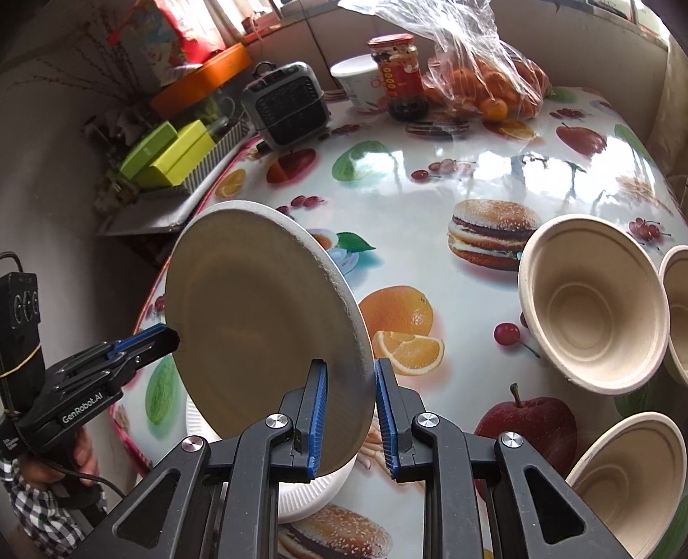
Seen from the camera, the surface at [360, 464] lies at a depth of 0.16 metres.
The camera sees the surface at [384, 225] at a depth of 0.27 metres.
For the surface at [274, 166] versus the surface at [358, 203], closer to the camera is the surface at [358, 203].
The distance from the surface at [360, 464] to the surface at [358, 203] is 0.25 metres.
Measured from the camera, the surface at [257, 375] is 0.16 metres away.
